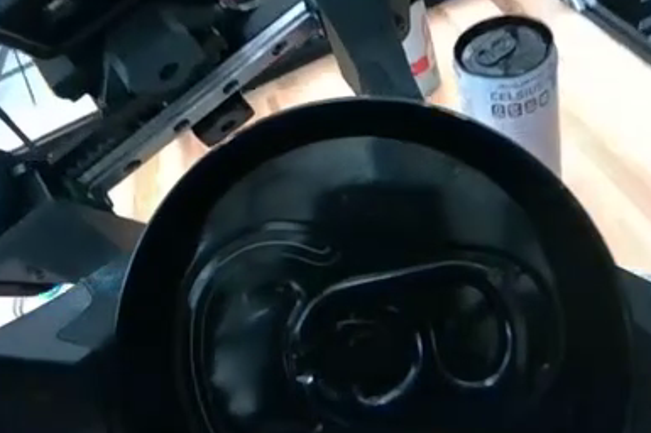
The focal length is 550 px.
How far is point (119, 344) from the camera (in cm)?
6.3
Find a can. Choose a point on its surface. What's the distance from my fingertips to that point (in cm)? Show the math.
Where the fingertips would meet: at (351, 237), depth: about 11.0 cm
Can: at (504, 51), depth: about 30.7 cm
Forward = object depth - fingertip depth = 30.7 - 11.0 = 19.7 cm
Right of the fingertips: about 10.4 cm
Down from the fingertips: about -7.0 cm
Distance = sqrt(forward^2 + right^2 + down^2) = sqrt(19.7^2 + 10.4^2 + (-7.0)^2) = 23.4 cm
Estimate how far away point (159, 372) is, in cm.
7.4
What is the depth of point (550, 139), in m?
0.334
